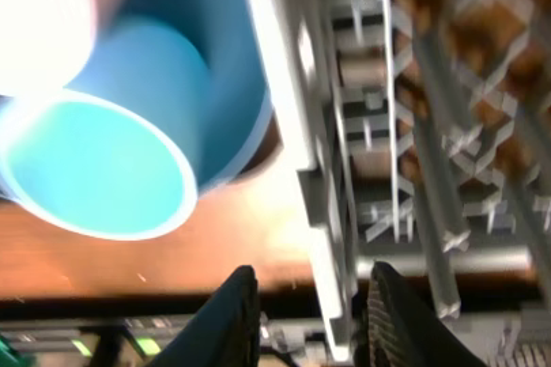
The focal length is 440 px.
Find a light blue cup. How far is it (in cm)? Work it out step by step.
Location: (87, 148)
Edge pixels: (22, 205), (208, 85)
Apparent size = √((208 − 22)² + (205 − 85)²) = 221 px
Real size ≈ 9.4 cm
Distance from the camera = focal length × real size ÷ apparent size = 440 × 9.4 ÷ 221 = 18.7 cm
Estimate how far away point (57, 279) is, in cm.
36.7
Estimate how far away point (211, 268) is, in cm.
34.8
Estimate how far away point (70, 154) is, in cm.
19.1
